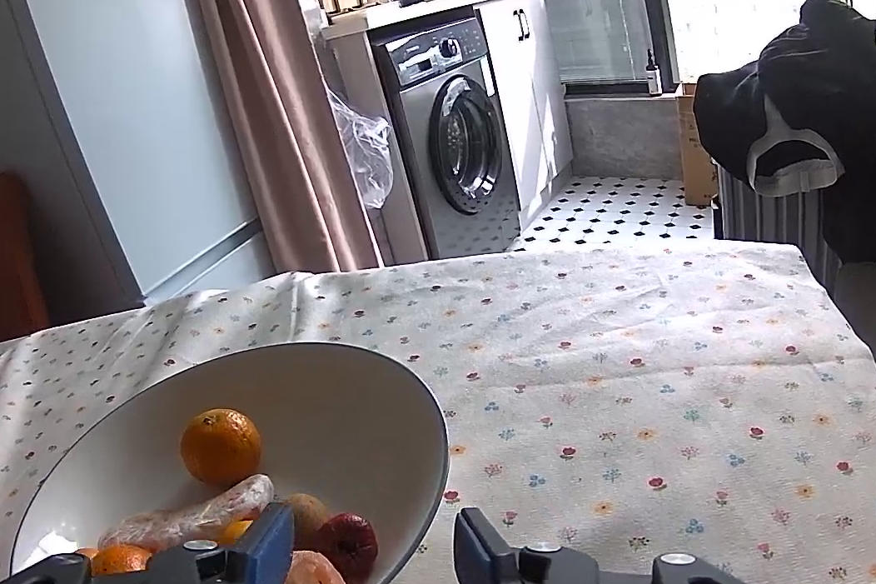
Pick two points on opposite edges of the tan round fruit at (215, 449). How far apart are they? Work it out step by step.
Actual span ~ 3.9 cm
Edge pixels: (185, 465), (257, 429)
Apparent span = sqrt((257 - 185)**2 + (465 - 429)**2) = 80 px
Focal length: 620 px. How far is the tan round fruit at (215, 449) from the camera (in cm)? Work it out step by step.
Depth = focal length * actual span / apparent span = 620 * 3.9 / 80 = 30.2 cm
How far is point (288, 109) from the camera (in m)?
1.152
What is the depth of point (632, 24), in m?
2.162
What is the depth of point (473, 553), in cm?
11.2
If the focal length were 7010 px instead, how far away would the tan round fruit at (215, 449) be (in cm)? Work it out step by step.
Depth = focal length * actual span / apparent span = 7010 * 3.9 / 80 = 341.7 cm
